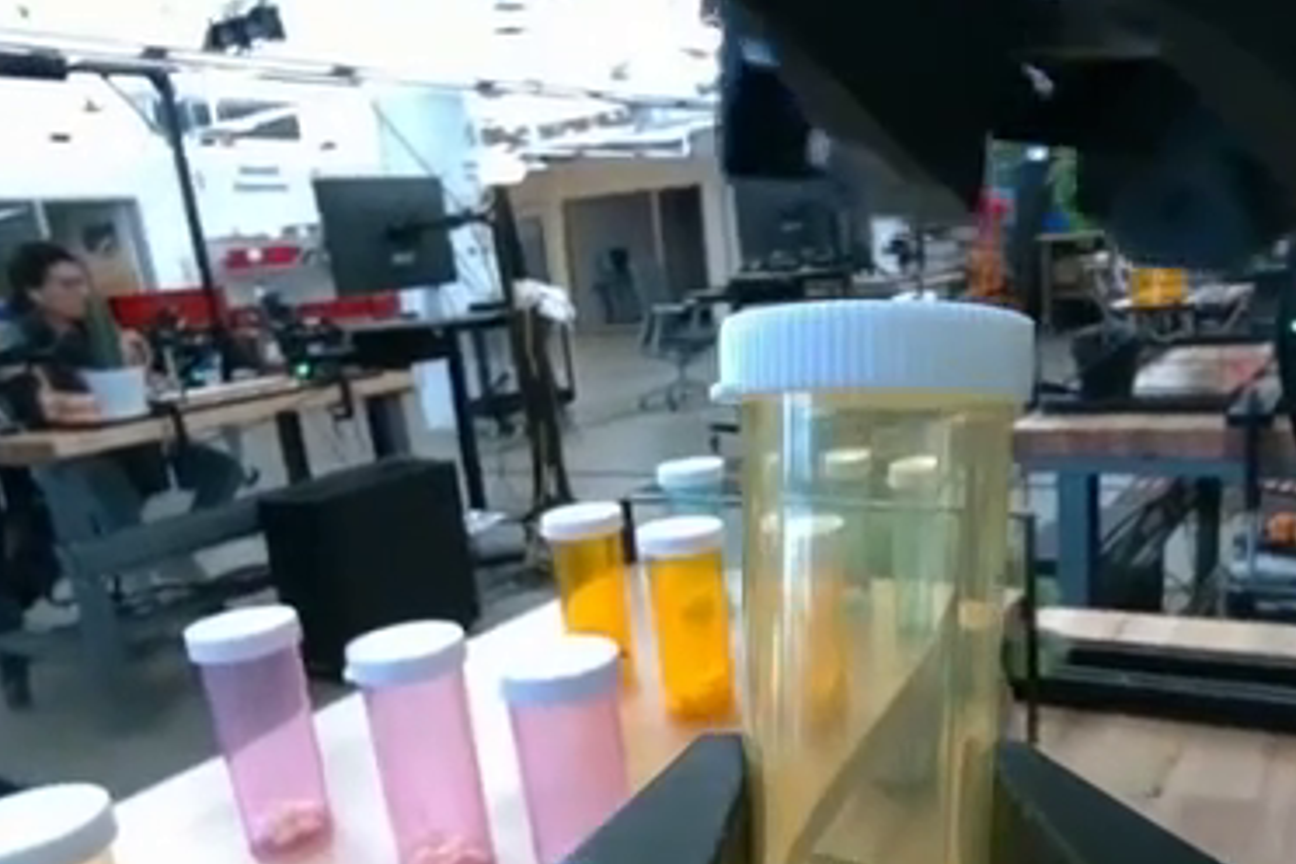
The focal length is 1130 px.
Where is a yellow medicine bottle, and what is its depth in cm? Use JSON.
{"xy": [872, 625], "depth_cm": 9.4}
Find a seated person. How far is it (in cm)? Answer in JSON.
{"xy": [67, 311], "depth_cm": 331.4}
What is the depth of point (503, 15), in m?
5.109
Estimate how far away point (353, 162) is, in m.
4.932
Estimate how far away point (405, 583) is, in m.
3.519
